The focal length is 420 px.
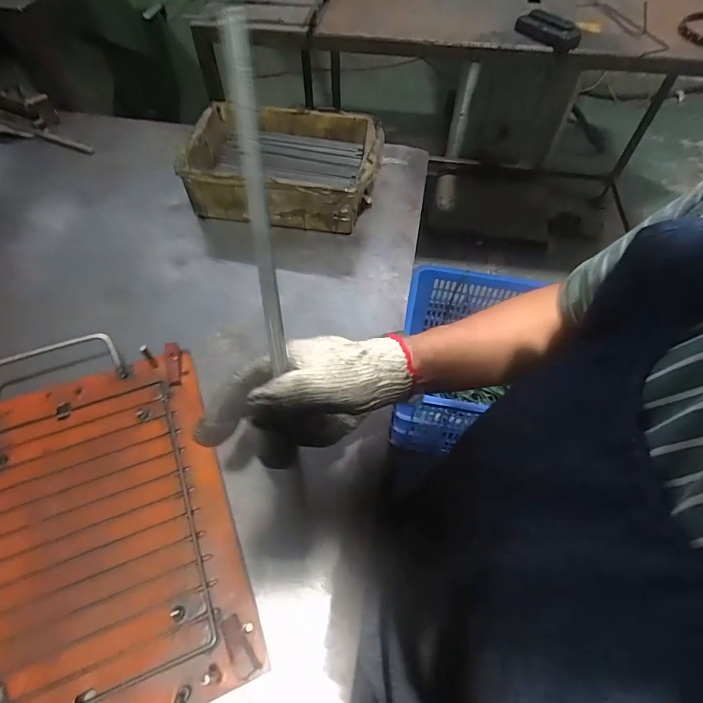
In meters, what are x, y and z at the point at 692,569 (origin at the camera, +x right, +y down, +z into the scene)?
(0.121, 0.077, 0.150)

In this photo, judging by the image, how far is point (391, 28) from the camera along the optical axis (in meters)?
0.87

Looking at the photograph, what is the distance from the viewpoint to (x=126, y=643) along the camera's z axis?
0.32 metres

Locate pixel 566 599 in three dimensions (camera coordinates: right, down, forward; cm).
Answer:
(9.2, 10.6, 18.1)

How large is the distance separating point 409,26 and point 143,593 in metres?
1.03

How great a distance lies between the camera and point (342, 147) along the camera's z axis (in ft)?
2.06

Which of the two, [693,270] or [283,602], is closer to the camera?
[693,270]

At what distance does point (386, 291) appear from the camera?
0.54 metres

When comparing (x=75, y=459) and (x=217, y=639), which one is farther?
(x=75, y=459)

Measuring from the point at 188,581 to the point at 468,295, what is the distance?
98.6 centimetres

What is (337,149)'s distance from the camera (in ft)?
2.06

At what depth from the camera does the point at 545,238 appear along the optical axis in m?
1.63

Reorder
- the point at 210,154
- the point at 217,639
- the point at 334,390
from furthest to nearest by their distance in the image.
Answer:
the point at 210,154 → the point at 217,639 → the point at 334,390

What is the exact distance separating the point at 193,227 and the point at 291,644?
0.49 metres

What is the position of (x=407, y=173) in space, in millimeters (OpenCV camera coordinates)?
(86, -276, 654)

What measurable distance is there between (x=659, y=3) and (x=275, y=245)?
91.3 cm

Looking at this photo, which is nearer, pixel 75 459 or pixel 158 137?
pixel 75 459

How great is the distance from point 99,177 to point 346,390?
0.60m

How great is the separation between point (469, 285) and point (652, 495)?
3.261 ft

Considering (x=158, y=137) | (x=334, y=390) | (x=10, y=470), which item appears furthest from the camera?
(x=158, y=137)

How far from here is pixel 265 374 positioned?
0.962ft

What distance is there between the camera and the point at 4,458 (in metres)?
0.39

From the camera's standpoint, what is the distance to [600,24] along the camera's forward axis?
0.71m
